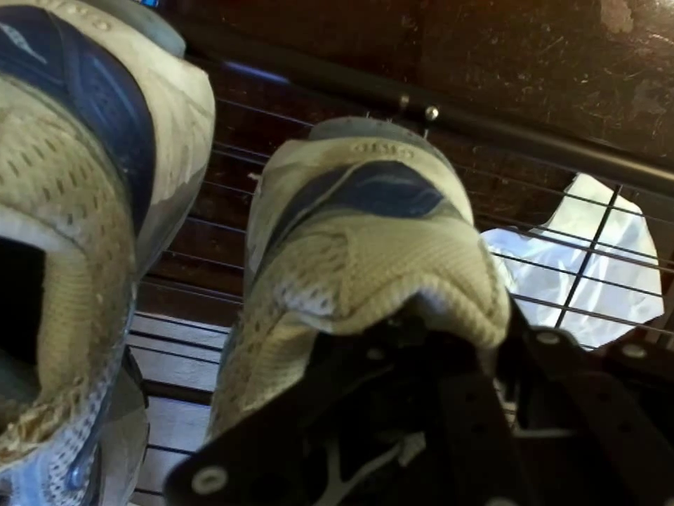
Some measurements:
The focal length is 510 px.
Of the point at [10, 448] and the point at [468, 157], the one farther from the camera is the point at [468, 157].
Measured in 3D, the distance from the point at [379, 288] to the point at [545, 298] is 51.9 centimetres.
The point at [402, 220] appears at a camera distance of 12.8 centimetres.
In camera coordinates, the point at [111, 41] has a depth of 15.8 centimetres.
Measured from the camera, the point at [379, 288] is 11.6 centimetres away.
